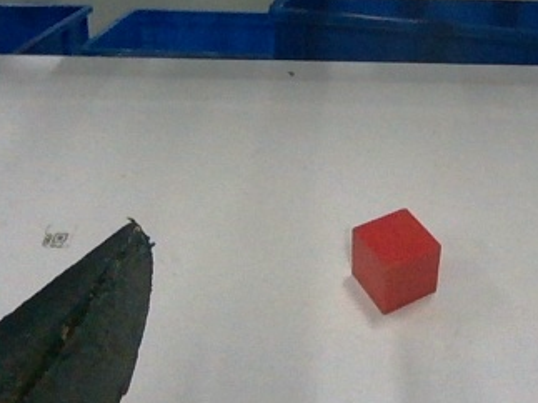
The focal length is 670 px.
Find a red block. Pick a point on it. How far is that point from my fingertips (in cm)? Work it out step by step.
Where the fingertips would meet: at (429, 254), depth: about 10.1 cm
Red block: at (393, 248), depth: about 34.7 cm
Ahead = object depth - fingertip depth = 34.7 - 10.1 = 24.6 cm
Right of the fingertips: about 0.3 cm
Down from the fingertips: about 5.3 cm
Straight-line distance = sqrt(ahead^2 + right^2 + down^2) = sqrt(24.6^2 + 0.3^2 + 5.3^2) = 25.2 cm
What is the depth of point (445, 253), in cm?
39.4
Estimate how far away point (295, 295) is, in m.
0.36
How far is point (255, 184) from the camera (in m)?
0.45
